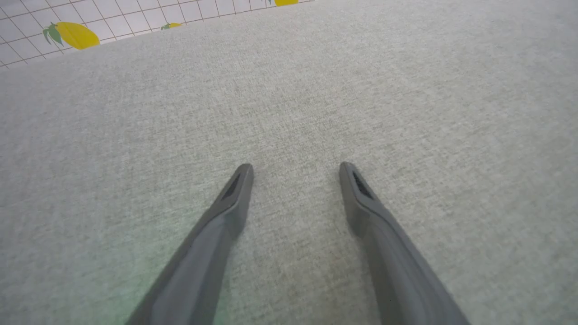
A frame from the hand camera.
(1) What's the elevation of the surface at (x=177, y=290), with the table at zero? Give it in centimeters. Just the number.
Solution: 2.1
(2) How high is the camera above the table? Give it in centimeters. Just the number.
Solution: 8.6
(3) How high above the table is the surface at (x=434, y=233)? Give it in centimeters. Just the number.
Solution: 0.0
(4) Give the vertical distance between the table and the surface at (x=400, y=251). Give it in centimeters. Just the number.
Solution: 1.8
